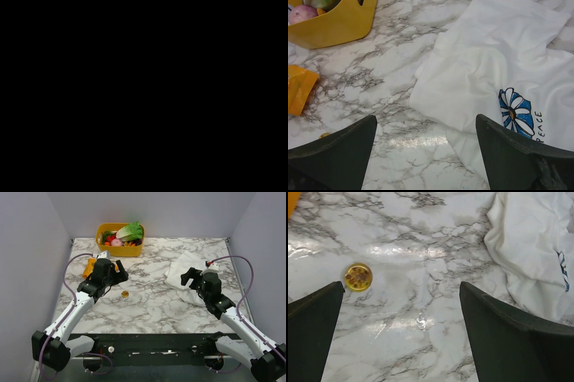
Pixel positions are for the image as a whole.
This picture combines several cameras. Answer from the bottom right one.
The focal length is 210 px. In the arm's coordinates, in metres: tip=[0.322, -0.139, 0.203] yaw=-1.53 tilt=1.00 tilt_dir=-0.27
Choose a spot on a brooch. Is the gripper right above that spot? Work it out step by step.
Brooch: at (358, 276)
Where the gripper would land: (352, 279)
Error right in the picture: about 0.008 m
Error up in the picture: about 0.003 m
Picture right, in the arm's axes = (cos(yaw), sin(yaw)) = (cos(-1.53), sin(-1.53)) = (0.041, -0.999)
Picture up, in the arm's axes = (-sin(yaw), cos(yaw)) = (0.999, 0.041)
Move = error right * picture right + error up * picture up = 0.008 * (0.041, -0.999) + 0.003 * (0.999, 0.041) = (0.003, -0.008) m
Goal = tip + move = (0.322, -0.139) + (0.003, -0.008) = (0.325, -0.147) m
Length of the move = sqrt(0.003^2 + (-0.008)^2) = 0.009 m
Lined up (within 0.02 m)? 0.009 < 0.02, so yes
